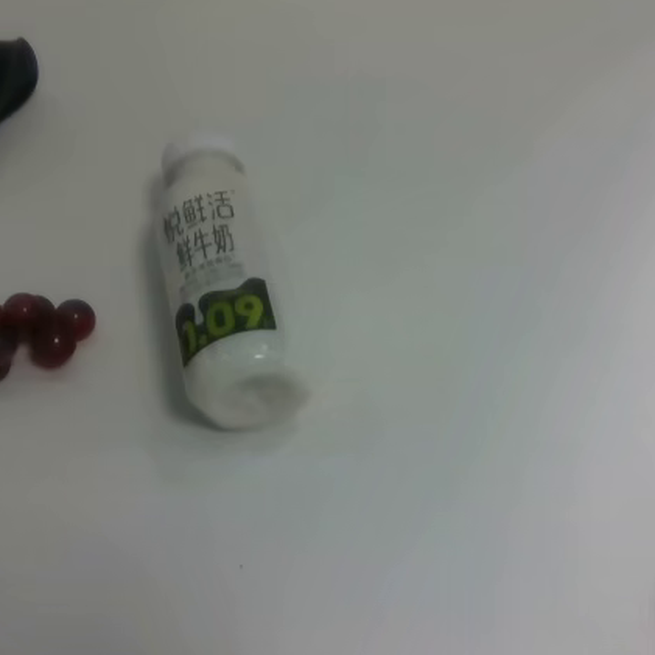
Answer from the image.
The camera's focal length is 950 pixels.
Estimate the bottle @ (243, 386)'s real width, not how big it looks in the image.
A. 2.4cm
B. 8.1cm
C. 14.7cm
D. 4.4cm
D
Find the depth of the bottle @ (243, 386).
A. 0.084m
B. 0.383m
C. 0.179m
B
